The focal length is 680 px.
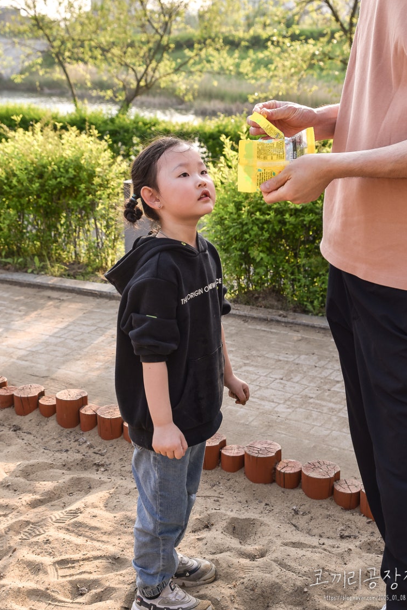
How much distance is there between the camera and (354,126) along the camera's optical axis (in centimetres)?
191

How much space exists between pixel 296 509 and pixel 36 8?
751 inches

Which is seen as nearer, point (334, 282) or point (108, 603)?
point (334, 282)

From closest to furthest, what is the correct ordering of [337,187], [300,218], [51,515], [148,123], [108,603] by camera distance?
[337,187] < [108,603] < [51,515] < [300,218] < [148,123]

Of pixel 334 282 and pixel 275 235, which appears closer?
pixel 334 282

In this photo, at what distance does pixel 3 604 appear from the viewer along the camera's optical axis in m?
2.45

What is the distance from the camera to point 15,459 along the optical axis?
11.6 feet

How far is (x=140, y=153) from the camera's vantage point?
2298mm

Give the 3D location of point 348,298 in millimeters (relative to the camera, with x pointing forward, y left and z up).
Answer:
(2021, -432, 18)

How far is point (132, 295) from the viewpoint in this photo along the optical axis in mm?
2120

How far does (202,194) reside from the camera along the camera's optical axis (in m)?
2.17

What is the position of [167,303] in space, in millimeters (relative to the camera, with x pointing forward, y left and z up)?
(2096, 113, 6)

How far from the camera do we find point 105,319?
18.9 ft

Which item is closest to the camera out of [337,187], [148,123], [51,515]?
[337,187]

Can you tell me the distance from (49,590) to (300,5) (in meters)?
12.6

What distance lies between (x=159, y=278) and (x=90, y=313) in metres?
3.93

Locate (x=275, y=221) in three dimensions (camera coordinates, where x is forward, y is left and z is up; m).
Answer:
(5.72, -0.61, 0.70)

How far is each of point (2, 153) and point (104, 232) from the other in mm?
1433

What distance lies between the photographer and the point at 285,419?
12.9 ft

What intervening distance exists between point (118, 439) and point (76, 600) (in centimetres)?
130

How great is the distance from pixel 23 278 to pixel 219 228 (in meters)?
2.22

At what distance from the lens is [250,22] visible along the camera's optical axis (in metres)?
17.6
